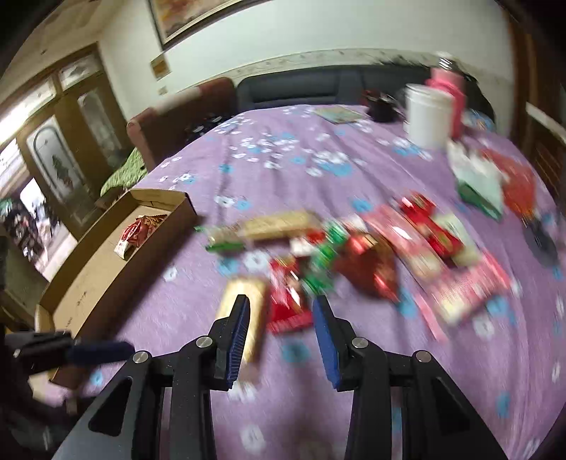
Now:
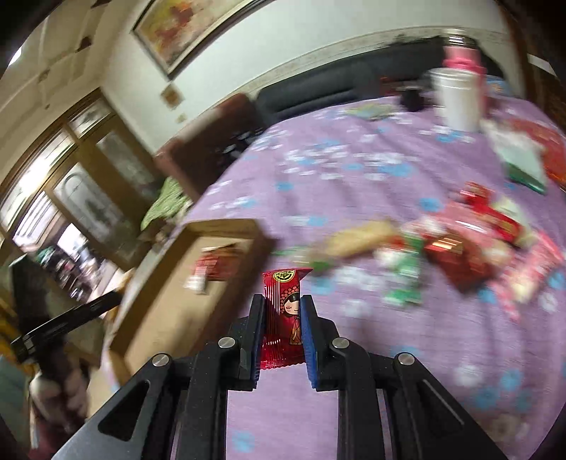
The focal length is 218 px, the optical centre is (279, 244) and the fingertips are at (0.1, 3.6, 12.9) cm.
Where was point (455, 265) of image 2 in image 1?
[368, 266]
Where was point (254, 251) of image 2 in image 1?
[177, 224]
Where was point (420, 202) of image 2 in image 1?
[352, 202]
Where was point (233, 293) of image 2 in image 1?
[146, 260]
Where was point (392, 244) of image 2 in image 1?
[310, 236]
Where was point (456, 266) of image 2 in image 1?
[369, 267]
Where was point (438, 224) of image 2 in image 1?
[362, 224]
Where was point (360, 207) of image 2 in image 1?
[289, 197]
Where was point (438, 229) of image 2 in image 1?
[360, 228]
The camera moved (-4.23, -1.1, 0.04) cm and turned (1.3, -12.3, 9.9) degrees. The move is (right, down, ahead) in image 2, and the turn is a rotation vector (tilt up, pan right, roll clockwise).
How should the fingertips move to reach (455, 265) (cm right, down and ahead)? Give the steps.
In image 1: (368, 266)
Lens distortion: too large to triangulate
Depth by eye ≈ 13.1 cm
Right of the camera ≈ 14.0 cm
Down from the camera ≈ 1.7 cm
Offset = (right, down, depth) - fingertips = (14.0, 1.7, 13.1) - (0.1, 3.6, 12.9) = (13.9, -1.9, 0.2) cm
Is that point where the fingertips would close? no
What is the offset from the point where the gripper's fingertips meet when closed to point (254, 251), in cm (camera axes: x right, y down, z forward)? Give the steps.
In image 1: (177, 224)
Lens distortion: too large to triangulate
Depth by eye ≈ 27.1 cm
Right of the camera = (x - centre x) × depth / focal length = (254 - 279) × 27.1 / 218 = -3.1 cm
Down from the camera = (y - centre y) × depth / focal length = (251 - 244) × 27.1 / 218 = 0.9 cm
Offset = (right, down, depth) - fingertips = (-3.1, 0.9, 27.1) - (0.1, 3.6, 12.9) = (-3.2, -2.7, 14.2) cm
Is that point where the fingertips would close? no
